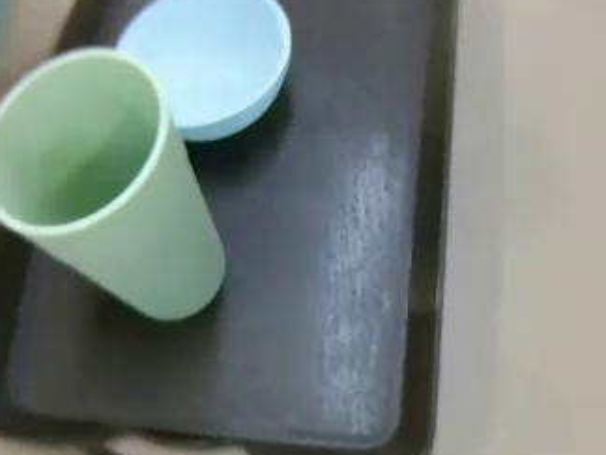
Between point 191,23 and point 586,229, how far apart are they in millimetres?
289

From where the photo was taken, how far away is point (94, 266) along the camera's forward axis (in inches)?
11.54

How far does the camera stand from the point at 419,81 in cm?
45.5

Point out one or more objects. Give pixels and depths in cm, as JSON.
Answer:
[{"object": "tabletop", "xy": [548, 306], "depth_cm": 38.8}]

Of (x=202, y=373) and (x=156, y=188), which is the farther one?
(x=202, y=373)

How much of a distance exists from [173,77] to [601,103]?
292 millimetres

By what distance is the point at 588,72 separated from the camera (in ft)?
1.49

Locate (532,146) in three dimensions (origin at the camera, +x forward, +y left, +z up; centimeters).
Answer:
(43.3, -15.1, 5.6)

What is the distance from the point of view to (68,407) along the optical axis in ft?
1.28

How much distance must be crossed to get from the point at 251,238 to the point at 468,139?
0.512 feet

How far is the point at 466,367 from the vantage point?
379 millimetres

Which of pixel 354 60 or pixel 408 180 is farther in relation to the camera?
pixel 354 60

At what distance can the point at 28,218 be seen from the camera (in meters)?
0.30

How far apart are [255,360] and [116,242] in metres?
0.14

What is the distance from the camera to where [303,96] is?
1.504 feet

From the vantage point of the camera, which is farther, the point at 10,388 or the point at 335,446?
the point at 10,388

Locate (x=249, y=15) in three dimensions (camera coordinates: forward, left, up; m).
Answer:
(0.430, 0.037, 0.138)

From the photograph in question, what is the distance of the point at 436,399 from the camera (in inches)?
13.49
